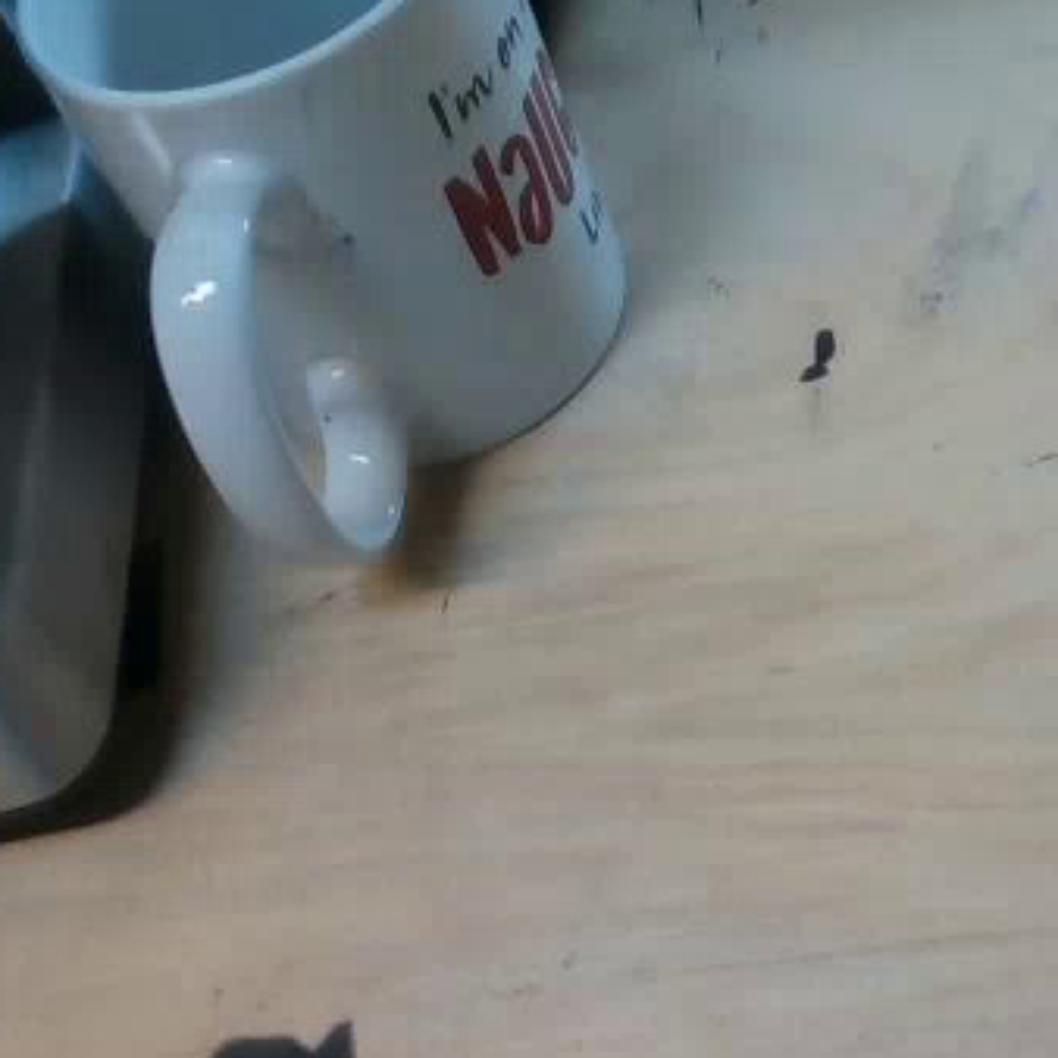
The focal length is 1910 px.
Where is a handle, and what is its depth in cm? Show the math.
Location: (323, 493)
Endpoints: (202, 162), (337, 559)
Size in the image = sqrt((337 - 202)^2 + (559 - 162)^2) = 419 px
True size ≈ 6.9 cm
Depth = focal length * true size / size in the image = 1910 * 6.9 / 419 = 31.5 cm
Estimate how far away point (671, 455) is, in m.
0.368
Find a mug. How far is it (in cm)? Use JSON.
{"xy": [314, 101], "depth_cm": 30.4}
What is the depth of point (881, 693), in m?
0.329
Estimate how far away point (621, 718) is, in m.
0.338
